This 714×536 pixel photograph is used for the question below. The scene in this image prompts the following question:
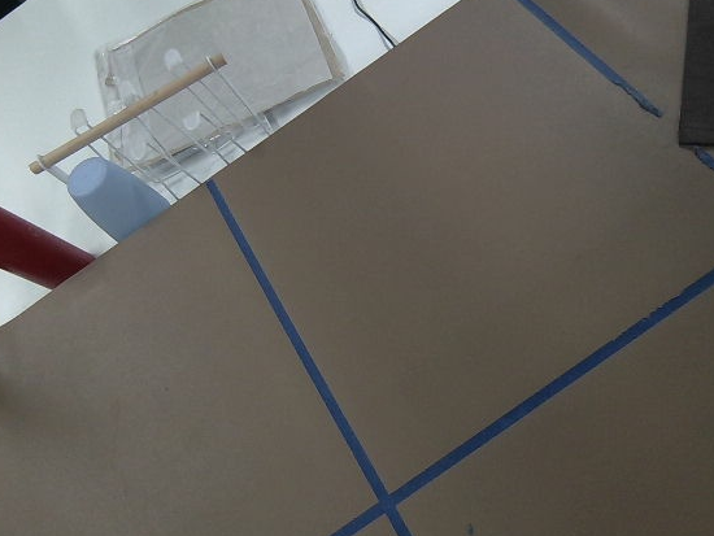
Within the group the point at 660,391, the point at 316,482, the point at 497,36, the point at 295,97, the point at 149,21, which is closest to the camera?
the point at 660,391

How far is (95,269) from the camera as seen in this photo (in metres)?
0.699

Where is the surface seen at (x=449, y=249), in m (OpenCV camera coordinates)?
(0.089, -0.017, 0.574)

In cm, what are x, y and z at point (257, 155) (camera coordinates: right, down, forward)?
(-11.2, -12.8, 68.4)

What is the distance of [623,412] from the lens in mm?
480

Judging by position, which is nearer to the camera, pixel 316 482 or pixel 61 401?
pixel 316 482

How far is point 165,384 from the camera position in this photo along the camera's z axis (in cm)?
61.9

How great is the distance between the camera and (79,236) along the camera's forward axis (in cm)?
84.5

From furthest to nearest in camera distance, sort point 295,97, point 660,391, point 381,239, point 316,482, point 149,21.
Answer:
point 149,21
point 295,97
point 381,239
point 316,482
point 660,391

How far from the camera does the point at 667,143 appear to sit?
1.781ft

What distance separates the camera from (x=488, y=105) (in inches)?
24.18

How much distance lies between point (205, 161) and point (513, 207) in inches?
17.82

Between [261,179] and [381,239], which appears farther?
[261,179]

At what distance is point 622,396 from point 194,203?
48.1cm

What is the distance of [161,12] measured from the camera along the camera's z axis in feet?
3.159

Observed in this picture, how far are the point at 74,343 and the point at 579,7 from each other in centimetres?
65.1

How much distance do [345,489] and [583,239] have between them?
1.002 feet

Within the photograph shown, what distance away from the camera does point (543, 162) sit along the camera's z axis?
57.5cm

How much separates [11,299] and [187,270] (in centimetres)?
34.5

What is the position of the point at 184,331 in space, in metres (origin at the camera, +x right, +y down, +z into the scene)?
(-0.178, 0.066, 0.633)

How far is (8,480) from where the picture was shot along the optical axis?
636 mm

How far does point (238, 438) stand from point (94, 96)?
63.3 centimetres

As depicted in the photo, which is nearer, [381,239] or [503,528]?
[503,528]
